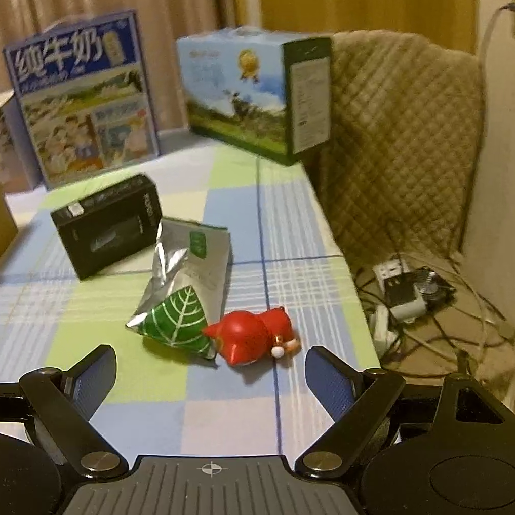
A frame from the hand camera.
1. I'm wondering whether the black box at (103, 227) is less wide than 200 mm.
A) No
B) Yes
B) Yes
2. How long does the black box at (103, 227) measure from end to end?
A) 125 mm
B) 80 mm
A) 125 mm
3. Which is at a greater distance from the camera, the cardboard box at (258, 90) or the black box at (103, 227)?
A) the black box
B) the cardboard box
B) the cardboard box
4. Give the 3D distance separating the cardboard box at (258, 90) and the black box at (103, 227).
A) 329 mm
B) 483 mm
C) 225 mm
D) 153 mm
A) 329 mm
